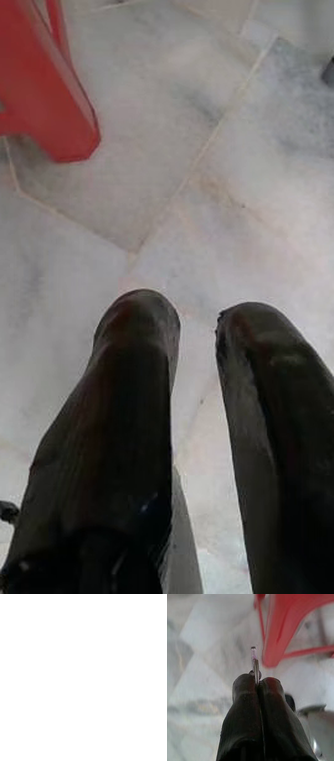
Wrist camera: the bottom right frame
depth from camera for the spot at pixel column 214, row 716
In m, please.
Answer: About 0.679 meters.
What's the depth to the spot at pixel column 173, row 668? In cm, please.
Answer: The camera is 74.6 centimeters from the spot at pixel column 173, row 668.
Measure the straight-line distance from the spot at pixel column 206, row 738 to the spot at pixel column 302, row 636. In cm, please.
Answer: Somewhere around 64.2 centimeters.
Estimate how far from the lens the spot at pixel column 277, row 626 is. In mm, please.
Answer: 342 millimeters or so.
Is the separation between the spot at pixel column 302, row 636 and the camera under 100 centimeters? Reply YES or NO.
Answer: YES.
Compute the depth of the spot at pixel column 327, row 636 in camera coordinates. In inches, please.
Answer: Roughly 26.1 inches from the viewpoint.
